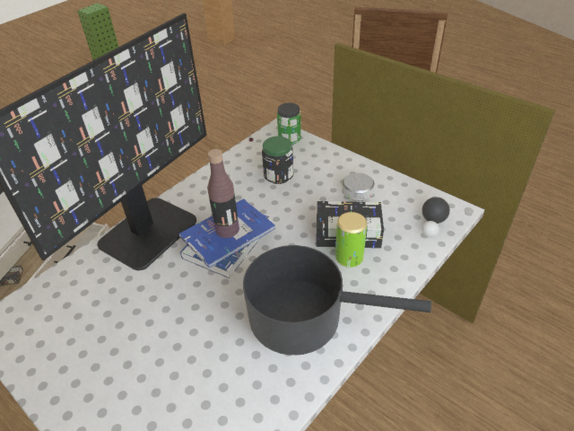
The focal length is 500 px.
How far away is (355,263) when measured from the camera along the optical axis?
1159 millimetres

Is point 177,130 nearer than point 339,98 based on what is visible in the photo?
Yes

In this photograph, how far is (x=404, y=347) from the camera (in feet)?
6.535

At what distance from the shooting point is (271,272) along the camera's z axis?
1.106 m

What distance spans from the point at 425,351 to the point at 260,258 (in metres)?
1.188

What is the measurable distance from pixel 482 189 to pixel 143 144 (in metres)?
1.118

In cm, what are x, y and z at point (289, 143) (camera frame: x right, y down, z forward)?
(0.6, -19.6, 135.3)

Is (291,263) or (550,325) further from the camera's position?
(550,325)

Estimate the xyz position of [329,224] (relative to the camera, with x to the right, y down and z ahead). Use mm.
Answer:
(101, 20, 1185)

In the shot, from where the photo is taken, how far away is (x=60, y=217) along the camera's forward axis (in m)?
1.013

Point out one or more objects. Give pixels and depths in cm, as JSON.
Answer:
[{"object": "can", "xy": [351, 239], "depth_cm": 110.2}, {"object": "ball", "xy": [436, 209], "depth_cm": 122.2}, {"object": "box", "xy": [336, 208], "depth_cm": 122.3}, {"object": "jar", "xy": [277, 160], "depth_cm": 133.7}]

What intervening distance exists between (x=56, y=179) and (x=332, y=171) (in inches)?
29.48

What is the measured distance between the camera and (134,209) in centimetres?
121.0

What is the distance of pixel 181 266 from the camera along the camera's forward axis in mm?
1190

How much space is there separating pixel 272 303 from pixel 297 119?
617mm

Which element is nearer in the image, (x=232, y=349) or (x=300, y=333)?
(x=300, y=333)

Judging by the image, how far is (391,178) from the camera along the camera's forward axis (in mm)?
1403

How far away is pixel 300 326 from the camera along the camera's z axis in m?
0.934
